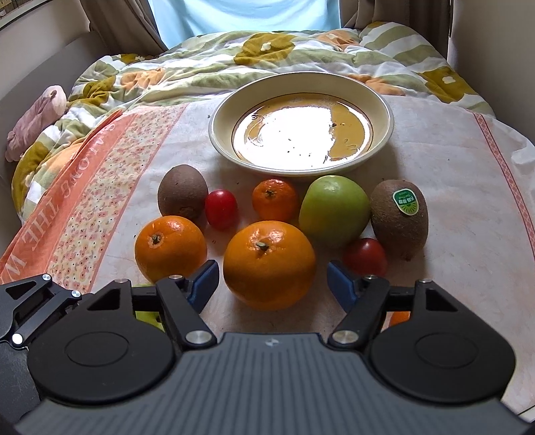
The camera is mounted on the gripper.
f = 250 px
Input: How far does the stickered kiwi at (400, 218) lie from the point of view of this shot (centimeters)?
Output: 15.4
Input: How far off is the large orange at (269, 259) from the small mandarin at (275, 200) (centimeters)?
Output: 6.1
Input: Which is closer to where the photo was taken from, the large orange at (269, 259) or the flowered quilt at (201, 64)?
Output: large orange
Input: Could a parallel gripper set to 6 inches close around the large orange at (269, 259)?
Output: Yes.
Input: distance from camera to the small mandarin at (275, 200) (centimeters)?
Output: 19.4
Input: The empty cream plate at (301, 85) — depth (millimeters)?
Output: 319
